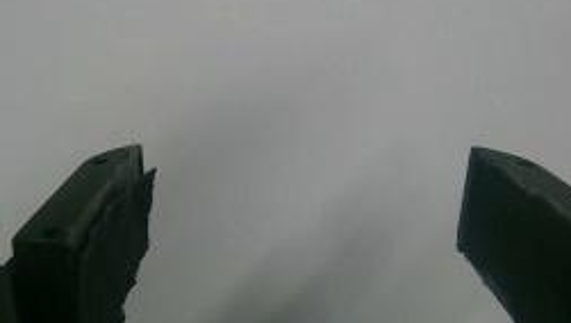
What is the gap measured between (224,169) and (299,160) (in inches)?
0.97

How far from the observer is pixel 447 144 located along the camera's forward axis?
171mm

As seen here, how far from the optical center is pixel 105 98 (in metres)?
0.164

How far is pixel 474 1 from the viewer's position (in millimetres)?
204

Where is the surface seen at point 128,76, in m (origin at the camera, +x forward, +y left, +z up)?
(0.170, 0.055, 0.030)

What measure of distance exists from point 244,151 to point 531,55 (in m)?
0.119

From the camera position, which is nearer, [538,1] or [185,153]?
[185,153]

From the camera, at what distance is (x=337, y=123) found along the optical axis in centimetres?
17.0

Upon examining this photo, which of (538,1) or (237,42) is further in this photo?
(538,1)

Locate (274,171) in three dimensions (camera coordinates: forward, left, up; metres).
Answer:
(0.159, 0.004, -0.003)

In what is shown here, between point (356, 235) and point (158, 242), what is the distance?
0.195 feet

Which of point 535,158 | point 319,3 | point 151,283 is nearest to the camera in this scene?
point 151,283

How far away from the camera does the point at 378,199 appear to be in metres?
0.158

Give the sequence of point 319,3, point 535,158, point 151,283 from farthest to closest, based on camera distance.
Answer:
point 319,3, point 535,158, point 151,283

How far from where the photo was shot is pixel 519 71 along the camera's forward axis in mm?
189

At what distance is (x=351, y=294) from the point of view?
0.144 metres

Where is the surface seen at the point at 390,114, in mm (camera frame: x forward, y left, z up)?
(174, -36, 16)

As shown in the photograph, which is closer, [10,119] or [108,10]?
[10,119]

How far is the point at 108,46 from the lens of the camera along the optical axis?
0.572 ft

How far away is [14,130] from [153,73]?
49 millimetres

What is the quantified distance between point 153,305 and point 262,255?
34mm

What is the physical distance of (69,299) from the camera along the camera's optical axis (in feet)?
0.222
